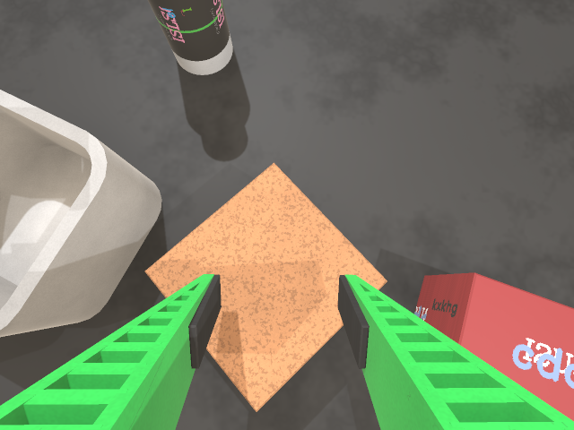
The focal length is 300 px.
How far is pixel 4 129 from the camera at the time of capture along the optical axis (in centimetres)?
18.8

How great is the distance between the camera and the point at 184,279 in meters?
0.146

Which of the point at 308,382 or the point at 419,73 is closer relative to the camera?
the point at 308,382

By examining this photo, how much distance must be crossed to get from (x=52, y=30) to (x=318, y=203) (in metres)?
0.253

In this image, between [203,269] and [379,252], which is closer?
[203,269]

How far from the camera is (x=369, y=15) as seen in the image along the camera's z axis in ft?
0.807

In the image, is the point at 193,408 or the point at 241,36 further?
the point at 241,36

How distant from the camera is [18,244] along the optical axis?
0.658 feet

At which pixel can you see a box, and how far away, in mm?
[267, 281], 146 mm

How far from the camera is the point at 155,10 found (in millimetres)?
184

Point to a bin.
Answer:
[84, 233]

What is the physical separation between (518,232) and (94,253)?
0.265 meters

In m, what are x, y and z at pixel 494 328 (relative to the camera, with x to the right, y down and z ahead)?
(0.096, 0.052, 0.140)

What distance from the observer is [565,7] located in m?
0.249

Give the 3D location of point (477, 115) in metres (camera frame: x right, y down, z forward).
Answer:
(0.142, -0.075, 0.226)

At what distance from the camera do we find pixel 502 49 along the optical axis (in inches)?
9.42

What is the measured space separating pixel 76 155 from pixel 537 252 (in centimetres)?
32.5

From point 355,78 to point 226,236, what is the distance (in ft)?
0.540

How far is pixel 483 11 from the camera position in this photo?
0.812 feet
